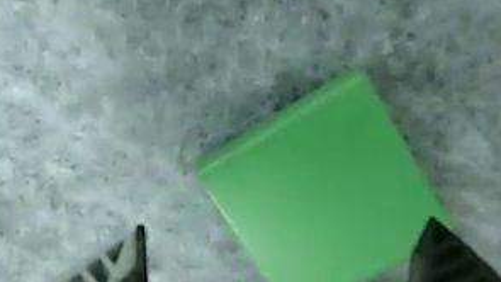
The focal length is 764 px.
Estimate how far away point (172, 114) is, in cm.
14.4
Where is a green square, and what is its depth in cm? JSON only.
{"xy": [320, 191], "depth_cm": 14.0}
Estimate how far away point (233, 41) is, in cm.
14.1
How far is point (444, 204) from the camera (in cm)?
15.1
